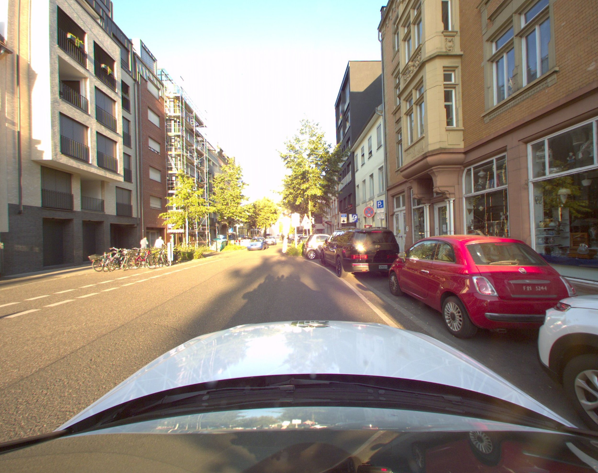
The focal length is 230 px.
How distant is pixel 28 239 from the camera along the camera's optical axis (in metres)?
12.3

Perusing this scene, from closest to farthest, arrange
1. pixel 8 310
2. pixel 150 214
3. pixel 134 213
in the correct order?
pixel 8 310
pixel 134 213
pixel 150 214

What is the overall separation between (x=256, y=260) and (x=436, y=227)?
9638mm

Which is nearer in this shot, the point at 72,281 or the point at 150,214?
the point at 72,281

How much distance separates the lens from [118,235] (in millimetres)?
20188

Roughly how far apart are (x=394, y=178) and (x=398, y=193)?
3.30ft

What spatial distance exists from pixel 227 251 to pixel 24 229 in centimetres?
1409

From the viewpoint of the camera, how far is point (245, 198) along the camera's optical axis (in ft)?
91.9

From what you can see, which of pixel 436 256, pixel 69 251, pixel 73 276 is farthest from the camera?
pixel 69 251

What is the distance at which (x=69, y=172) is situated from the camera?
1450 centimetres

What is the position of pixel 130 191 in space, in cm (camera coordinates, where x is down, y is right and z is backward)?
(-377, -1406, -1994)

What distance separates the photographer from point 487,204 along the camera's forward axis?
521 inches

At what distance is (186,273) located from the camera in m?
10.1

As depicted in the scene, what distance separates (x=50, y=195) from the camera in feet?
44.4

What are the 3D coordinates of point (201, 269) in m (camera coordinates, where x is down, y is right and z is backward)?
(1.50, -4.46, -10.91)

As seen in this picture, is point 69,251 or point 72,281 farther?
point 69,251

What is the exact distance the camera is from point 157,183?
2366 cm

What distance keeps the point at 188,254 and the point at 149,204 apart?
31.5ft

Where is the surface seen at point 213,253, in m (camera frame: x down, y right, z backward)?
(1.63, -8.49, -23.61)

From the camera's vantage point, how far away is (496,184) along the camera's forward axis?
7.43m

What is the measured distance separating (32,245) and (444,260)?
1833 centimetres

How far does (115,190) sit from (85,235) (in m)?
3.95

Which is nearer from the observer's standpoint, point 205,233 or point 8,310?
point 8,310
